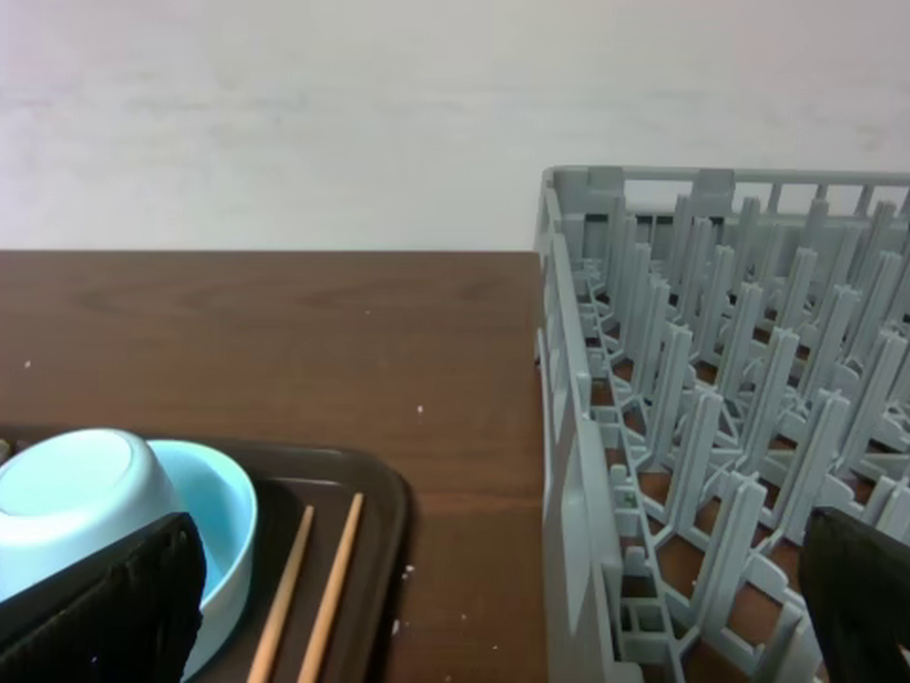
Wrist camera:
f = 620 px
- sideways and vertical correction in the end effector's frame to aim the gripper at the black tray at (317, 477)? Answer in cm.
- 9.5 cm left, 13.8 cm down
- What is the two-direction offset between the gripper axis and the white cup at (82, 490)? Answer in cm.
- 14.1 cm left, 6.4 cm down
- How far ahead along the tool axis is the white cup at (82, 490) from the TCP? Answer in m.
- about 0.098 m
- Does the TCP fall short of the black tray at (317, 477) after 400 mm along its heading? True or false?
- false
